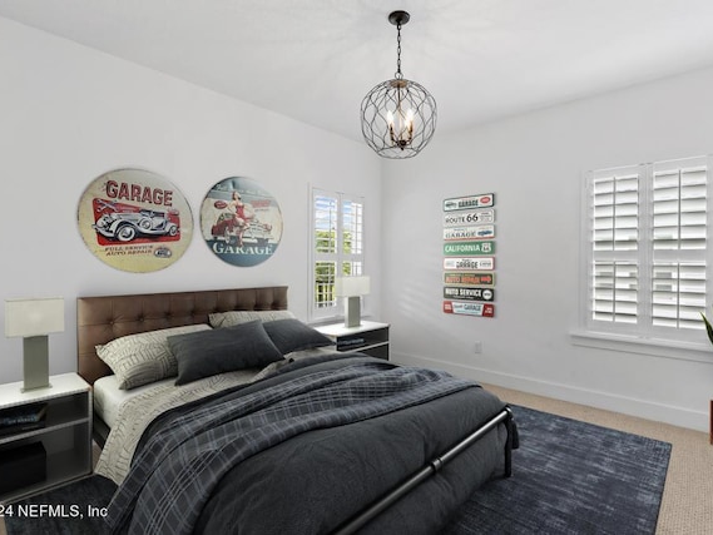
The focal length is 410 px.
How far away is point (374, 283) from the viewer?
5079 mm

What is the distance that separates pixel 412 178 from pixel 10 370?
4.01m

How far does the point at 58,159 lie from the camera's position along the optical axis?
2687mm

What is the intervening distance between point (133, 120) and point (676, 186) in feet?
13.6

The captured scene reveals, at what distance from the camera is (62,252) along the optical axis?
2.71m

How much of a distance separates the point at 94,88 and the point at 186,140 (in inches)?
26.6

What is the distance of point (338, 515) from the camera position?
54.3 inches

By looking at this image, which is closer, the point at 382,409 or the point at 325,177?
the point at 382,409

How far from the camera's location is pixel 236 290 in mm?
3565

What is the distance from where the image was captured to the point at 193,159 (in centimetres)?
336

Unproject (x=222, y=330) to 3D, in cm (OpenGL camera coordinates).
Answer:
(-92, -43, -281)

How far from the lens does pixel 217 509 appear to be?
1.37 metres

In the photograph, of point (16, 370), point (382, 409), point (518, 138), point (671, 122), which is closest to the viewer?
point (382, 409)

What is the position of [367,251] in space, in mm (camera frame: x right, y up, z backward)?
(140, 198, -4951)

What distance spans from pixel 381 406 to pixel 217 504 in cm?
81

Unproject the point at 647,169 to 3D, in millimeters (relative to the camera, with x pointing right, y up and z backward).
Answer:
(2360, 793, -3255)

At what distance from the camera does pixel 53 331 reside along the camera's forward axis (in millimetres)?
2340

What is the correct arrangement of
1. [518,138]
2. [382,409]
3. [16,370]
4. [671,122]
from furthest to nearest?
[518,138], [671,122], [16,370], [382,409]

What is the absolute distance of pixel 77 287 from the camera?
9.13 feet

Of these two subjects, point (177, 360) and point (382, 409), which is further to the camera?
point (177, 360)

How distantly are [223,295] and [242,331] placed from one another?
733 mm

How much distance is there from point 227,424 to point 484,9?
2.56 m

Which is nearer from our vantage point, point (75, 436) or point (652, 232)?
point (75, 436)
